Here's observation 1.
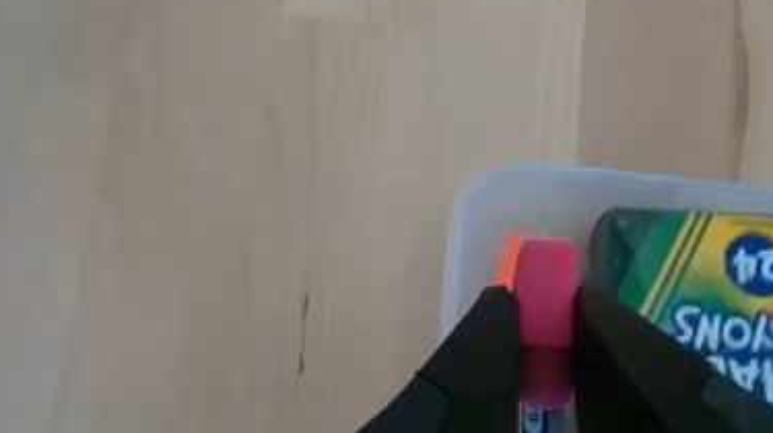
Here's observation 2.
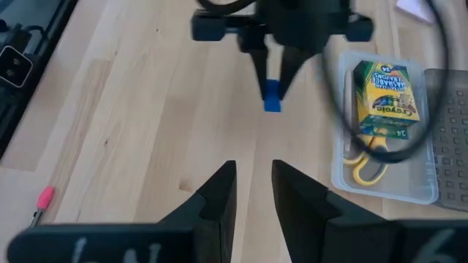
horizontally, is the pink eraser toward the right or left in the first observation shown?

right

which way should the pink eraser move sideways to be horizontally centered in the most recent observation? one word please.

right

